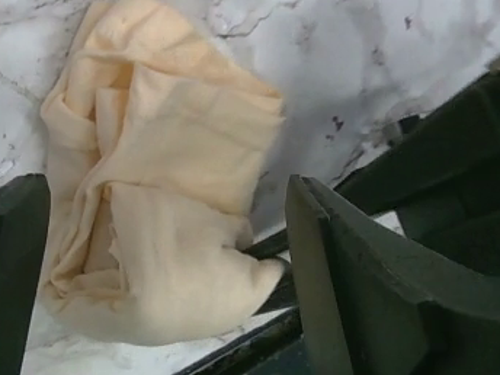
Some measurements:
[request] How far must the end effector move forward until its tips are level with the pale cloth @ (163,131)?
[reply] 0.042 meters
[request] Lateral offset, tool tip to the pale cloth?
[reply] 0.003 meters left
